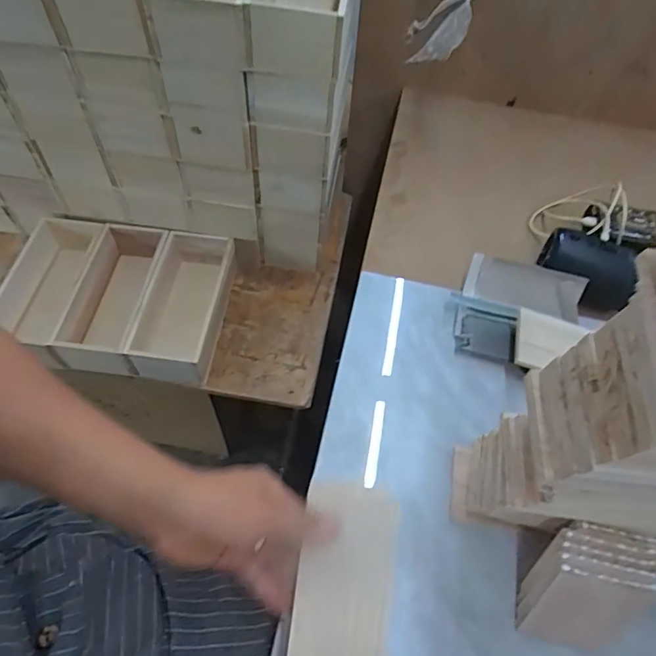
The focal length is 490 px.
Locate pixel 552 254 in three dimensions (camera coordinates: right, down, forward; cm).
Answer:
(27.2, -8.9, 59.5)

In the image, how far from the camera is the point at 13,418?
32.0 cm

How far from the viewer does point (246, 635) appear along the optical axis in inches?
16.62

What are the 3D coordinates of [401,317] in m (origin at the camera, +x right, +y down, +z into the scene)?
(0.088, -0.013, 0.590)

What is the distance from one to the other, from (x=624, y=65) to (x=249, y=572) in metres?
0.900

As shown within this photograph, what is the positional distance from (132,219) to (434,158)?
52.1 centimetres

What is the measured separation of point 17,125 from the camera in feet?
2.373

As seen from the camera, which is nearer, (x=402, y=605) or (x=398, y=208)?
(x=402, y=605)

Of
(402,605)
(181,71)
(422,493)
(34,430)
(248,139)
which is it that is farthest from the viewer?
(248,139)

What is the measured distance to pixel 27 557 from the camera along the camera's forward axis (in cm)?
40.8

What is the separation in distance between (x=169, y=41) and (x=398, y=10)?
1.314ft

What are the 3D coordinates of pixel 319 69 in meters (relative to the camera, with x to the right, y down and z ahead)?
(-0.011, -0.309, 0.587)

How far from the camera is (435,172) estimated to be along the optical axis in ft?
2.481

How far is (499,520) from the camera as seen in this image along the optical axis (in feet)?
1.547

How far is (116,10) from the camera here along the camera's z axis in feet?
1.848

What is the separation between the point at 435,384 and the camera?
559 millimetres

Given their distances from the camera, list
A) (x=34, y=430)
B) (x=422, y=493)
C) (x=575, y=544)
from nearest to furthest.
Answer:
(x=34, y=430)
(x=575, y=544)
(x=422, y=493)

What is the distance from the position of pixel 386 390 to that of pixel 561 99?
63.2cm

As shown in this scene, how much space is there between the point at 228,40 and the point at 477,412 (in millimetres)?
502

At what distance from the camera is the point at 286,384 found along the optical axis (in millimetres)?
807

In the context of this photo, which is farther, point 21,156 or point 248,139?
point 21,156

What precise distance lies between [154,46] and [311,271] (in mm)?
445

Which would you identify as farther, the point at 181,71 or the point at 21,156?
the point at 21,156
